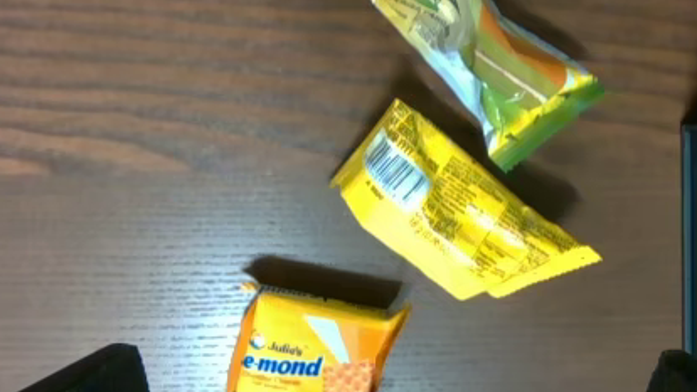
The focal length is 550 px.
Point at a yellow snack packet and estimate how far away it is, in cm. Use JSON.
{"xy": [428, 201], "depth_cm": 22.1}
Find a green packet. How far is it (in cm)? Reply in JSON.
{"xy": [521, 86], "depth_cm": 21.4}
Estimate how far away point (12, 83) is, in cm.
22.7
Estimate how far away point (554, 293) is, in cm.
26.6
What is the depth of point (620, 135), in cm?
25.6
